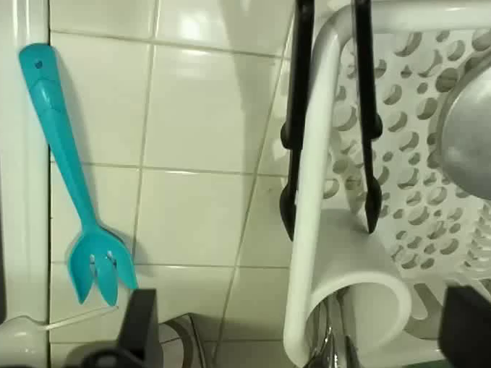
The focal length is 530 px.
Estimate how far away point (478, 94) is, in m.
0.468
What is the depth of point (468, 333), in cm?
14.4
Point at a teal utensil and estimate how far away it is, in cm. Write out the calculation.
Pixel: (98, 260)
Edge pixels: (27, 46), (113, 304)
Size in pixels = √((113 − 27)² + (304 − 46)²) = 272 px
Physical size ≈ 26.3 cm
Depth = focal length × physical size / size in pixels = 530 × 26.3 / 272 = 51.2 cm
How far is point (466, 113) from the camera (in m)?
0.479
